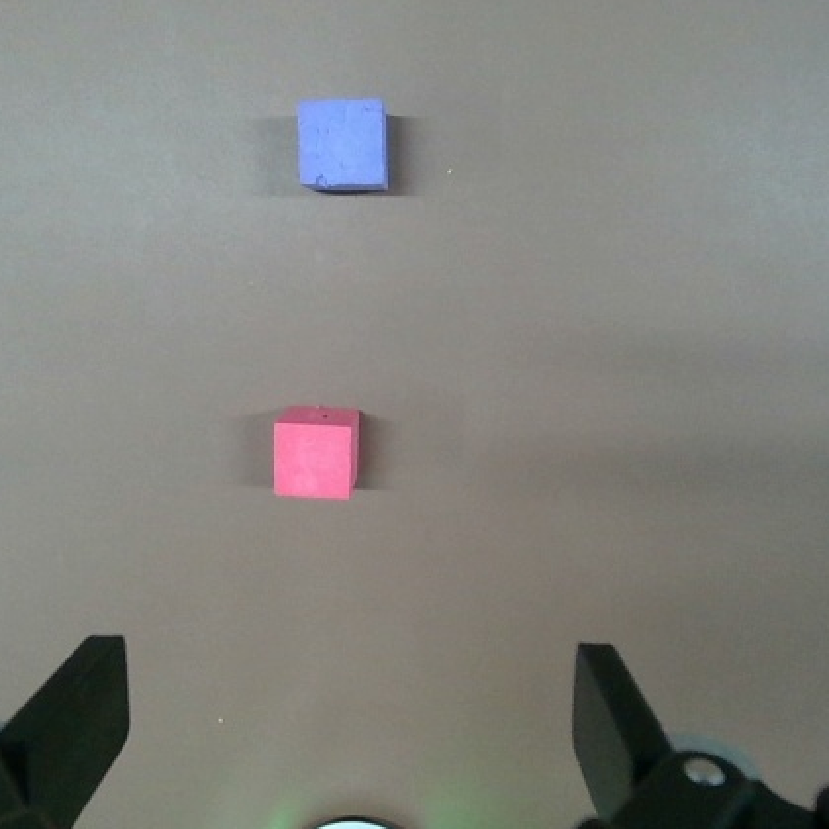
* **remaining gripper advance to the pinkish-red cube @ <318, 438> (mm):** 418
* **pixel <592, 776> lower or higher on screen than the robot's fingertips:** lower
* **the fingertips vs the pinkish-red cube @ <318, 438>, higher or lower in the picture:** lower
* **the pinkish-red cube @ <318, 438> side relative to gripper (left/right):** left
